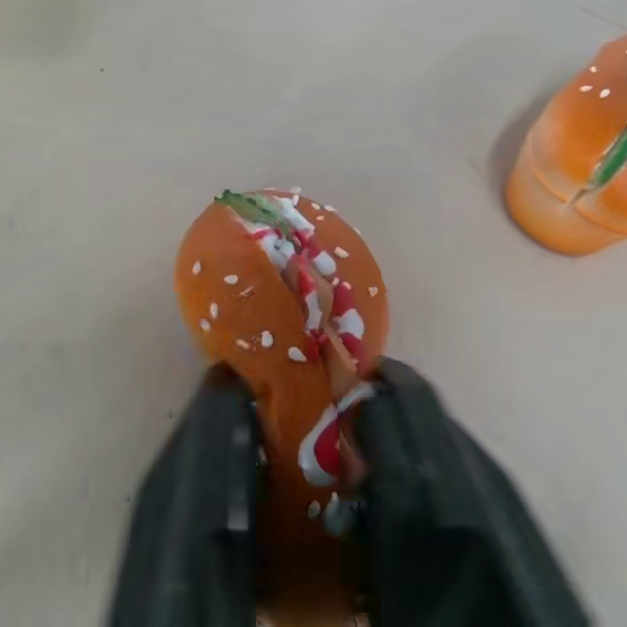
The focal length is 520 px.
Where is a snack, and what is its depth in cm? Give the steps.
Position in the image: (591, 183)
Edges: (590, 64), (590, 252)
Size in pixels = 252 - 64 = 188 px
Physical size: about 5.3 cm
Depth = focal length * physical size / size in pixels = 520 * 5.3 / 188 = 14.7 cm
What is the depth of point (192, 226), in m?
0.100
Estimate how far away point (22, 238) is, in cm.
12.7
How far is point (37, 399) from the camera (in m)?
0.111
